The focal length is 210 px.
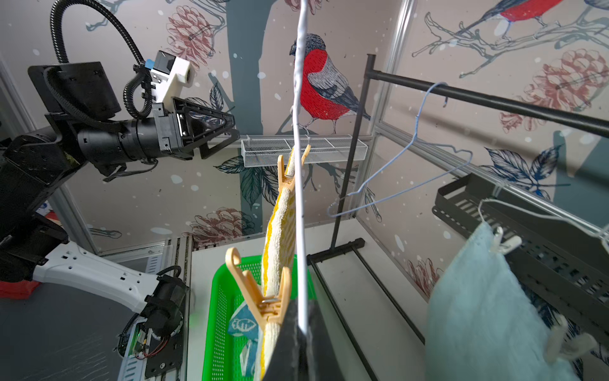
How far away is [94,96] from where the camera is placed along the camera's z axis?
0.879ft

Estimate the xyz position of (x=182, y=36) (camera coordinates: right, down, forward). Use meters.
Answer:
(-0.304, -0.357, 0.538)

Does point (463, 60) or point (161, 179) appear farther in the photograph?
point (161, 179)

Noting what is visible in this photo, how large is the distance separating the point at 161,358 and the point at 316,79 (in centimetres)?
82.9

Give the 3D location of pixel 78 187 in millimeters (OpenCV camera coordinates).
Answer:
(-645, -2, 611)

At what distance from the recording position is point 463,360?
397mm

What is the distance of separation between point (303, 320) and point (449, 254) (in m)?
0.771

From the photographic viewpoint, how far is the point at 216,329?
493mm

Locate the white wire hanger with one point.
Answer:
[299,231]

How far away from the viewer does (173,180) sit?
2.295 ft

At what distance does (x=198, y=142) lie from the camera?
292 millimetres

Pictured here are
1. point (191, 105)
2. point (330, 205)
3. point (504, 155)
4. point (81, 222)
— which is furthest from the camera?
point (330, 205)

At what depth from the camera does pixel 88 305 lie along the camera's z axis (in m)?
0.573

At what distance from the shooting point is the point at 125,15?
0.486 metres

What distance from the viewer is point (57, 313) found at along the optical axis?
551mm

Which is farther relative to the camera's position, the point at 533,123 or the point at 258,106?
the point at 258,106

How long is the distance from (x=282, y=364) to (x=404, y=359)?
2.225ft

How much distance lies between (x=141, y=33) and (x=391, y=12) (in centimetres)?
72.6
